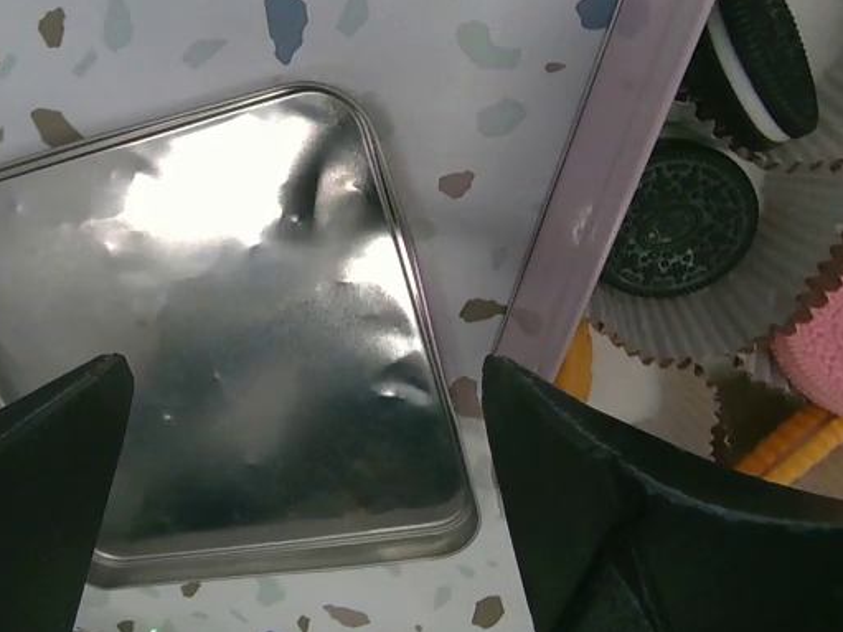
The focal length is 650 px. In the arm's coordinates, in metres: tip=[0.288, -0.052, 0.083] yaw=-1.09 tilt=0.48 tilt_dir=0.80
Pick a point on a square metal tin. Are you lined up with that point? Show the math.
Square metal tin: at (220, 245)
Going straight down, the gripper lands at: (346, 257)
Gap right in the image ≈ -0.043 m
Gap up in the image ≈ 0.002 m
Image right, in the arm's axes = (cos(yaw), sin(yaw)) = (cos(-1.09), sin(-1.09)) = (0.462, -0.887)
Image up, in the arm's axes = (-sin(yaw), cos(yaw)) = (0.887, 0.462)
Move = gap right × image right + gap up × image up = -0.043 × (0.462, -0.887) + 0.002 × (0.887, 0.462) = (-0.018, 0.039) m
New position = tip + move = (0.288, -0.052) + (-0.018, 0.039) = (0.270, -0.013) m
Distance to move = √((-0.018)² + 0.039²) = 0.043 m
Lined up (within 0.02 m)? 0.043 ≥ 0.02, so no
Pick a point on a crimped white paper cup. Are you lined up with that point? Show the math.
Crimped white paper cup: at (802, 248)
Going straight down, the gripper lands at: (346, 257)
Gap right in the image ≈ 0.122 m
Gap up in the image ≈ 0.021 m
Image right, in the arm's axes = (cos(yaw), sin(yaw)) = (cos(-1.09), sin(-1.09)) = (0.462, -0.887)
Image up, in the arm's axes = (-sin(yaw), cos(yaw)) = (0.887, 0.462)
Move = gap right × image right + gap up × image up = 0.122 × (0.462, -0.887) + 0.021 × (0.887, 0.462) = (0.075, -0.099) m
New position = tip + move = (0.288, -0.052) + (0.075, -0.099) = (0.363, -0.151) m
Distance to move = √(0.075² + (-0.099)²) = 0.124 m
Lined up (within 0.02 m)? 0.124 ≥ 0.02, so no
